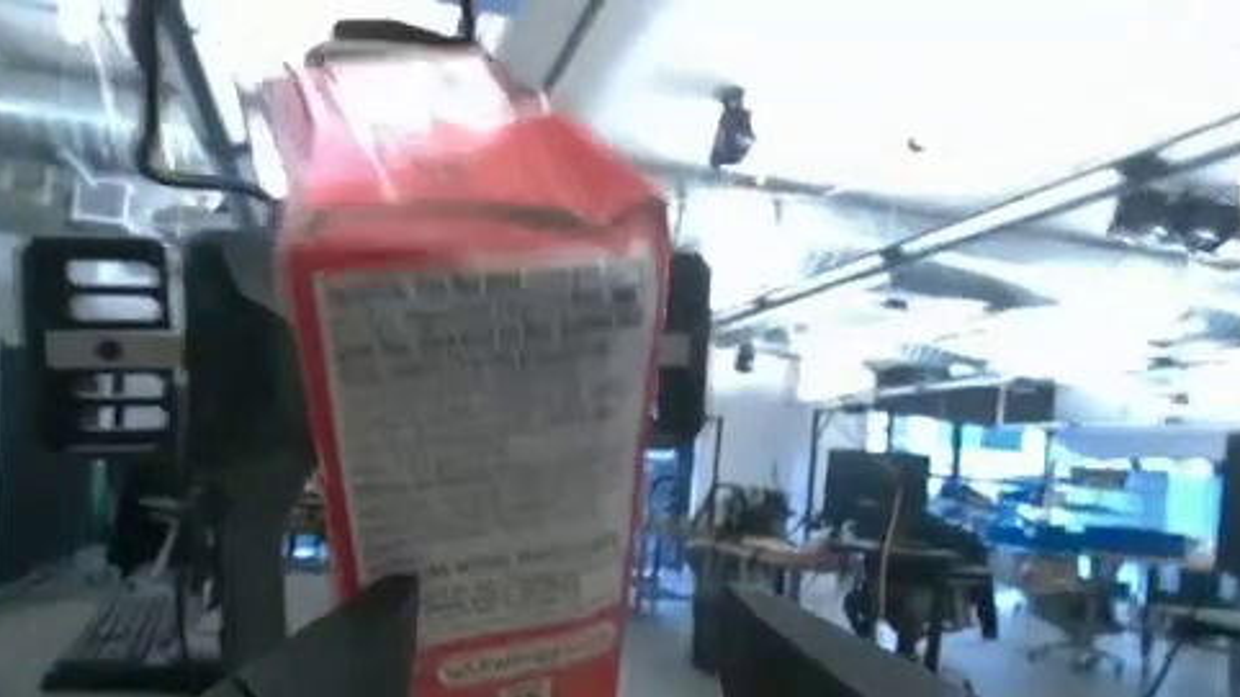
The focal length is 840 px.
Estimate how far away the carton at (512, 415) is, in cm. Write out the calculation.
Real size ≈ 4.4 cm
Endpoints: (318, 450), (655, 390)
Size in the image = √((655 − 318)² + (450 − 390)²) = 342 px
Depth = focal length × real size / size in the image = 840 × 4.4 / 342 = 10.8 cm
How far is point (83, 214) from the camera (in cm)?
460.4
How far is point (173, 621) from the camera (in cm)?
118.6
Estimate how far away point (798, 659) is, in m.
0.08
